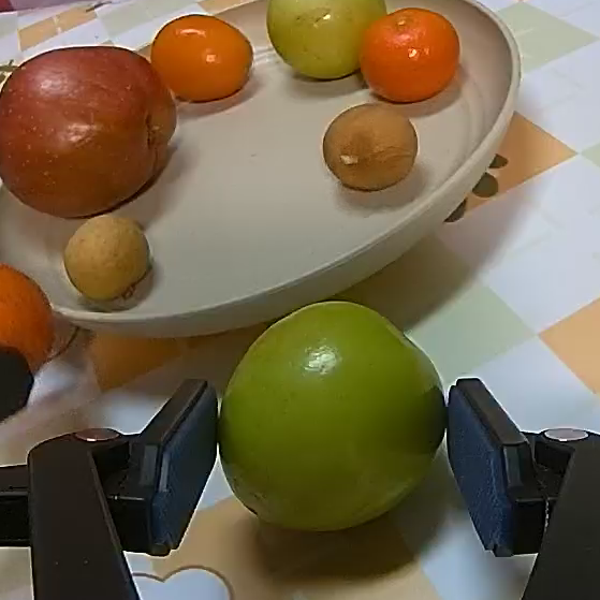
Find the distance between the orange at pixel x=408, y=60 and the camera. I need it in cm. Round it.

28 cm

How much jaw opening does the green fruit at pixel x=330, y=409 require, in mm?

43 mm

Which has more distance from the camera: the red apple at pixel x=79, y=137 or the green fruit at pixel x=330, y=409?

The red apple

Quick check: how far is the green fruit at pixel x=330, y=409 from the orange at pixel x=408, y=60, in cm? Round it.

17 cm

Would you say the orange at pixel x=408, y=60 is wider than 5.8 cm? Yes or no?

No

